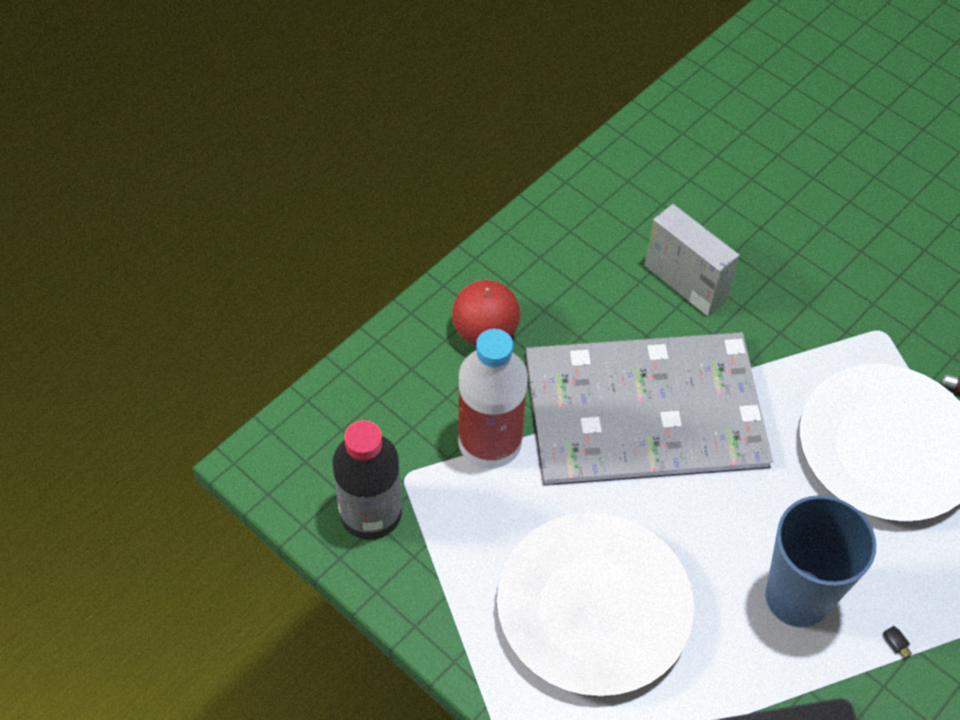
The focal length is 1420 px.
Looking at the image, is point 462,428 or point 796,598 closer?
point 796,598

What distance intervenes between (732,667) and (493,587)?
21.4 centimetres

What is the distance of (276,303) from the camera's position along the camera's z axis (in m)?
2.431

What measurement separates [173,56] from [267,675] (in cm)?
127.9

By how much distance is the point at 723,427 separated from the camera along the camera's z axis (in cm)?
131.7

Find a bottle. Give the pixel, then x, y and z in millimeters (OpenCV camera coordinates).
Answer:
[367, 482], at (-94, 102, 1180)

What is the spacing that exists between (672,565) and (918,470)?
0.848 feet

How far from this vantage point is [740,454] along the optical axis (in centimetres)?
130.2

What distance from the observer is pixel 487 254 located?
4.720 feet

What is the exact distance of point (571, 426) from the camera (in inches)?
51.78

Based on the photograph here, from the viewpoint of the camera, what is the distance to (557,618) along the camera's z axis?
1.219 metres

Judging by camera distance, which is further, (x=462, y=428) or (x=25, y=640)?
(x=25, y=640)

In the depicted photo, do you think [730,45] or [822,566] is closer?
[822,566]

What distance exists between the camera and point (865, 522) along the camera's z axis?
1.151 meters

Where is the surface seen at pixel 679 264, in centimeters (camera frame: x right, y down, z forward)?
(19.4, -9.3, 138.3)

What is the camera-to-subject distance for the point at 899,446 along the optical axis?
1318 millimetres

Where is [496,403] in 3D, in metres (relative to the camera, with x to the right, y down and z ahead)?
(0.014, 0.037, 1.208)

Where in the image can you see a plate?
(885, 441)

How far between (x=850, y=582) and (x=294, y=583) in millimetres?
1187
